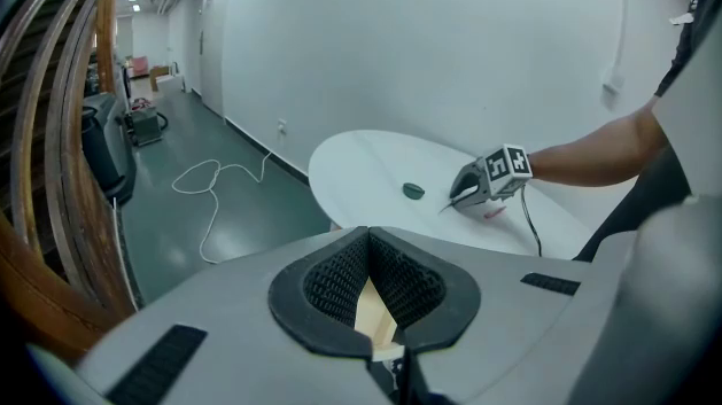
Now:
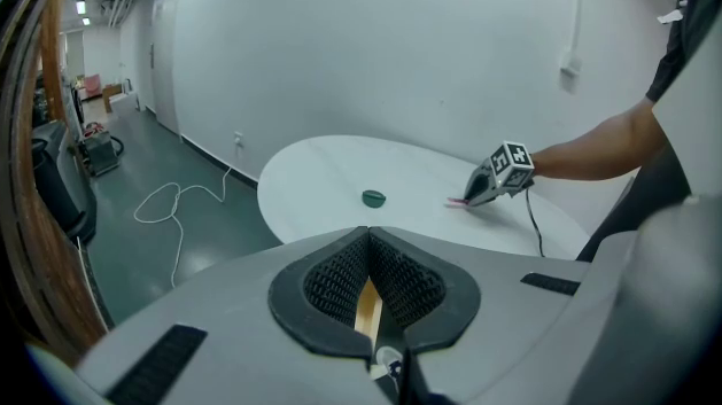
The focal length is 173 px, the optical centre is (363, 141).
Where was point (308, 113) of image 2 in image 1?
[350, 107]
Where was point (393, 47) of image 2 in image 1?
[438, 49]
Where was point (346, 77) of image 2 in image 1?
[390, 75]
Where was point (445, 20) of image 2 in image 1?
[491, 25]
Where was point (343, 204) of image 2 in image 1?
[386, 194]
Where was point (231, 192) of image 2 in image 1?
[269, 174]
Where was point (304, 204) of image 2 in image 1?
[350, 188]
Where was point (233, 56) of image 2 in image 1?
[281, 49]
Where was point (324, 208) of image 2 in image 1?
[367, 193]
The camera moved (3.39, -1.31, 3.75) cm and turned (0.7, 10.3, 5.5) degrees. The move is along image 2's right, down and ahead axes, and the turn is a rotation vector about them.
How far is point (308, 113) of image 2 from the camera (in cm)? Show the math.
Match in image 1: (350, 107)
Lens distortion: small
Corrected for the turn = (350, 107) rotated by (-0.7, -10.3, -5.5) degrees = (315, 111)
Parallax in x = 315 − 308 = 7 px, too small to triangulate
Depth by eye ≈ 87.9 cm
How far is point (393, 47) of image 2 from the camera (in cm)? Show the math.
Match in image 1: (438, 49)
Lens distortion: too large to triangulate
Depth by eye ≈ 66.4 cm
